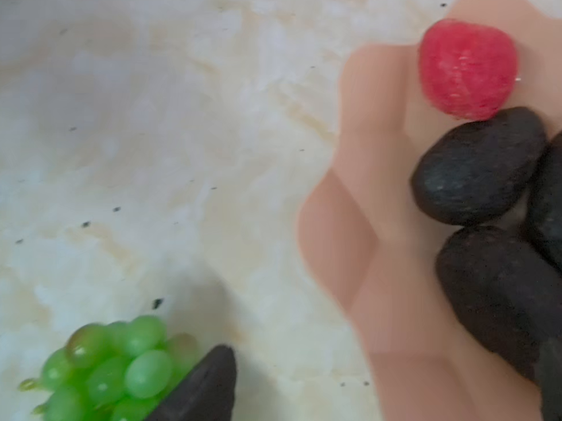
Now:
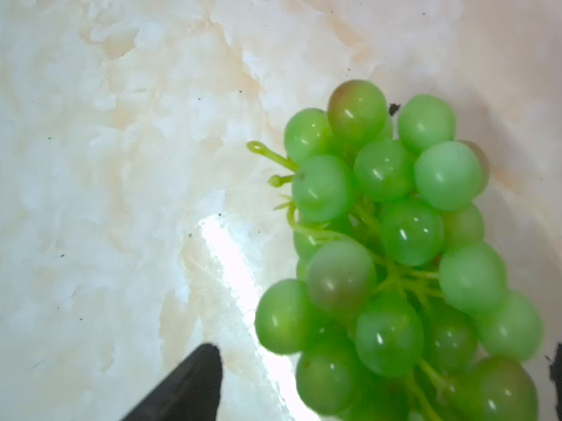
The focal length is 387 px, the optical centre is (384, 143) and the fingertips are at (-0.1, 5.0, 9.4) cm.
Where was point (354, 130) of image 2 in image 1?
[85, 361]
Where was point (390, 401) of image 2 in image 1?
out of view
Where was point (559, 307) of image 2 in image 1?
[277, 414]
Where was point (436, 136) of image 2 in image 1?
[146, 345]
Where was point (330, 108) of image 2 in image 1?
[68, 348]
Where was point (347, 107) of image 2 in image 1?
[80, 346]
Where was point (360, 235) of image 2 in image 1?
out of view
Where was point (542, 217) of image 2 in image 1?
[263, 355]
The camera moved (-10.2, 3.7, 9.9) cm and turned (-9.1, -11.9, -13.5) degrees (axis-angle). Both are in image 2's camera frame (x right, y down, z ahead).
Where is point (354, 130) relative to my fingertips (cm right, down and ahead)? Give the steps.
Match in image 1: (85, 361)
Lens distortion: small
With the camera's turn undone = (85, 361) rotated by (9.1, 11.9, 13.5) degrees = (181, 213)
Disparity in x = 181 − 354 = -173 px
Pixels from centre = 181 − 384 = -203 px
Depth = (focal length × move right − pixels from centre × move ahead) / disparity = (387 × (-10.2) − (-203) × 9.9) / (-173) = (-3947.4 − (-2009.7)) / (-173) = -1937.7 / (-173) = 11.2 cm
Right of the camera = (x − centre x) × depth / focal length = (354 − 384) × 11.2 / 387 = -0.9 cm
Down from the camera = (y − centre y) × depth / focal length = (130 − 143) × 11.2 / 387 = -0.4 cm
From the fingertips = (right, down, depth) − fingertips = (-0.9, -0.4, 11.2) − (-0.1, 5.0, 9.4) = (-0.8, -5.4, 1.8) cm
Is that point where the fingertips would close? no
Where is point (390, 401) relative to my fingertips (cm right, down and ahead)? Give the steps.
Match in image 1: out of view, so can't triangulate
Depth by eye ≈ 10.0 cm
Right of the camera ≈ 0.2 cm
Down from the camera ≈ 6.3 cm
From the fingertips = (right, down, depth) − fingertips = (0.2, 6.3, 10.0) − (-0.1, 5.0, 9.4) = (0.3, 1.3, 0.6) cm
Is that point where the fingertips would close? maybe
